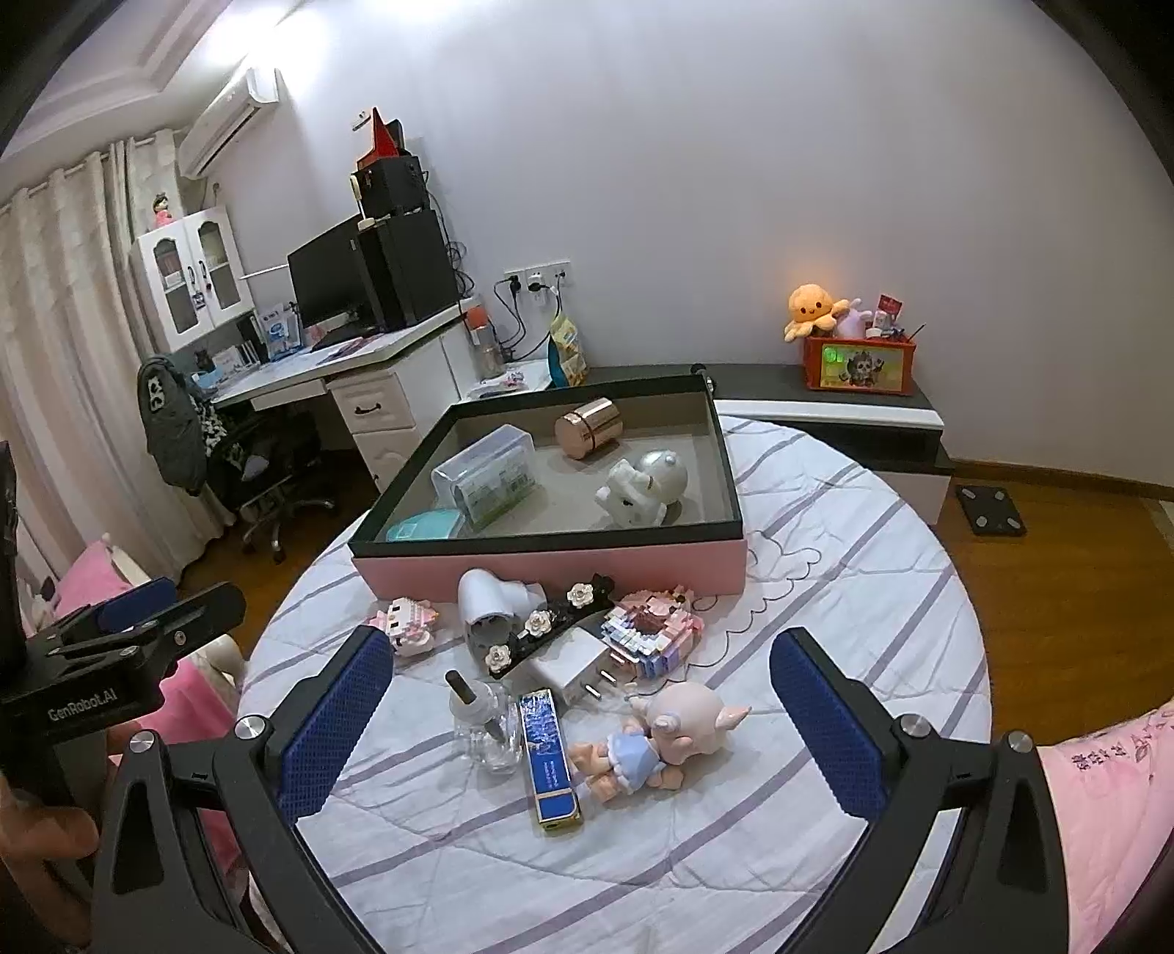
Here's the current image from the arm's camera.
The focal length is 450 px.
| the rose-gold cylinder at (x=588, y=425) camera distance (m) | 0.425 |
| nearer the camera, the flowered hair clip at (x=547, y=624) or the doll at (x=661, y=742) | doll |
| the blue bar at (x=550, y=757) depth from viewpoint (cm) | 20.3 |
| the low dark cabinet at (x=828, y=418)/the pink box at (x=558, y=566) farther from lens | low dark cabinet |
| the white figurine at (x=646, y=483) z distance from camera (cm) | 31.6 |
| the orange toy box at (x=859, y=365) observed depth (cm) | 103.2 |
